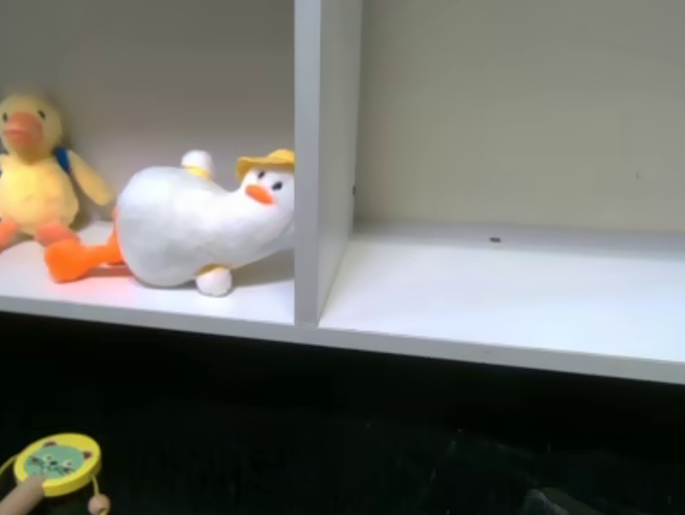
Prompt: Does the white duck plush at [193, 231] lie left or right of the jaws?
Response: Left

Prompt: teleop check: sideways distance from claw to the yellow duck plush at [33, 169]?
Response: 18.7 centimetres to the left

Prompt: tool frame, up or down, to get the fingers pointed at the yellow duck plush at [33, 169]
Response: Down

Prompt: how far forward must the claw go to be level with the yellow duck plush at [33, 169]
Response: 36.7 centimetres

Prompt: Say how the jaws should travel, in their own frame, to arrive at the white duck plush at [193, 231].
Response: 4.6 centimetres to the left, 4.3 centimetres down, 25.0 centimetres forward

